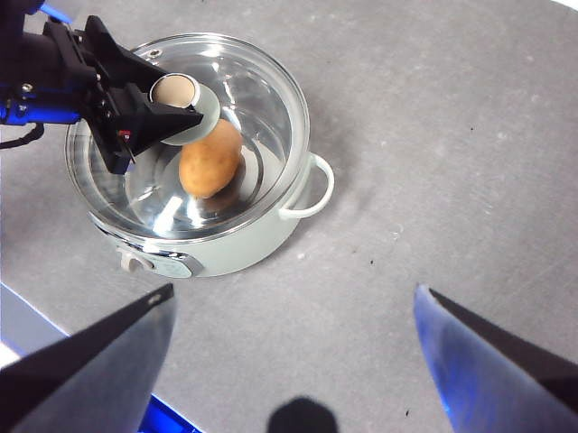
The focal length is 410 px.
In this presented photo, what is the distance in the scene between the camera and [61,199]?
52.8 centimetres

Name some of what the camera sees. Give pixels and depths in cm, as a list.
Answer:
- lid (262, 99): 44.8 cm
- potato (210, 160): 42.5 cm
- pot (244, 248): 40.8 cm

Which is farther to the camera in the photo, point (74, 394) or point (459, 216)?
point (459, 216)

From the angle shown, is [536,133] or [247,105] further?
[536,133]

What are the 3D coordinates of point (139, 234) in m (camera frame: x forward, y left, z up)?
(0.368, 0.141, -0.018)

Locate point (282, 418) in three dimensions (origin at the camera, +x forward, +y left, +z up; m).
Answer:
(0.432, 0.015, -0.215)

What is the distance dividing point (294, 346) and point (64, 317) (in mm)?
268

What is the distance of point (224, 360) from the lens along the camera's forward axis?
45.5cm

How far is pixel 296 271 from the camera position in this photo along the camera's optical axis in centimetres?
49.0

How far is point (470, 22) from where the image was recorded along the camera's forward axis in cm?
62.7

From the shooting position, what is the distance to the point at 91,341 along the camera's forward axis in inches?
3.52

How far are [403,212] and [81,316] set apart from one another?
0.40 m

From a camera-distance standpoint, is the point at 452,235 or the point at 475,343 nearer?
the point at 475,343

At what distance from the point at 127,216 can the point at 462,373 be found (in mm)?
353

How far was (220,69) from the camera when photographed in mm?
441

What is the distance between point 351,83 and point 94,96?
1.223ft

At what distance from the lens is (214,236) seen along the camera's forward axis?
0.37m

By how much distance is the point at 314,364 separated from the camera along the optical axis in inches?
17.76
